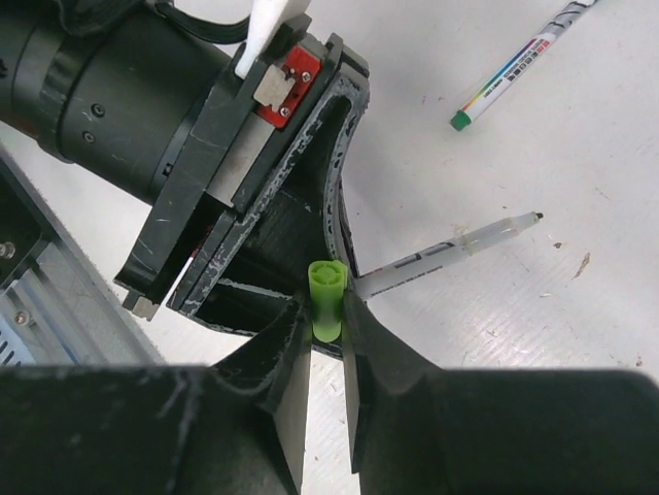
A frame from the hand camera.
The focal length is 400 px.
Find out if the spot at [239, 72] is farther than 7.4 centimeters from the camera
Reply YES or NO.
YES
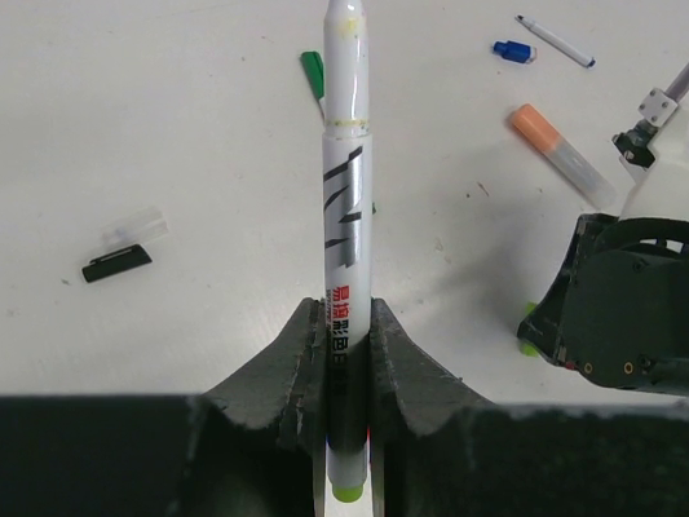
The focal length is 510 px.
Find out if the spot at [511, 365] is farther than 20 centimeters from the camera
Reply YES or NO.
YES
